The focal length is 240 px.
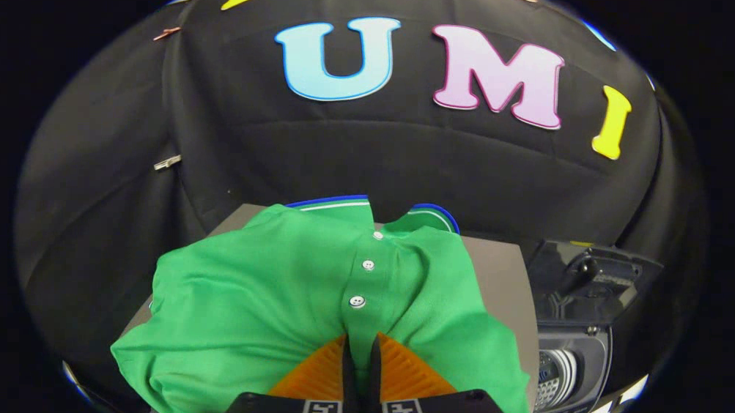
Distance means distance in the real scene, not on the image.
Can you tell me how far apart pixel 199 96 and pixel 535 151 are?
1105 millimetres

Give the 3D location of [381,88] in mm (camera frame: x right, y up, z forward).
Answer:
(36, 358, 556)

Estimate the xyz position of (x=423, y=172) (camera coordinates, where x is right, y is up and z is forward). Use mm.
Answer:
(158, 114, 669)

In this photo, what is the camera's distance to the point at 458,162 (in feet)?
2.07

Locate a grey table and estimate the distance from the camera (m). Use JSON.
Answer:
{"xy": [498, 273], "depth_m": 0.212}

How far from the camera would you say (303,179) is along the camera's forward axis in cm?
75.3

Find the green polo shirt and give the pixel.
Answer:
(300, 295)

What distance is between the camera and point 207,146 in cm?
72.7

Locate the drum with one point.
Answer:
(553, 379)

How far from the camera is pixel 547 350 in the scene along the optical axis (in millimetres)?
277

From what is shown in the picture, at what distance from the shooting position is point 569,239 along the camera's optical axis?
658 millimetres

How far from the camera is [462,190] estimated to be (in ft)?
2.20

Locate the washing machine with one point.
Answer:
(575, 346)

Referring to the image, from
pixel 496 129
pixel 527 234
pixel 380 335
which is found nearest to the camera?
pixel 380 335

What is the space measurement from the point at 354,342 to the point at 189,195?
3.268ft

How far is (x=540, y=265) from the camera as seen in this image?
27.4 centimetres

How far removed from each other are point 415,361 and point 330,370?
0.04 meters

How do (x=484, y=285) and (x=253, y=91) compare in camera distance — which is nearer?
(x=484, y=285)

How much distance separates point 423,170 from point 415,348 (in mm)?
602

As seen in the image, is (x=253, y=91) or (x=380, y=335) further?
(x=253, y=91)

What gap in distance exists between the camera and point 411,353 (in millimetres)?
105
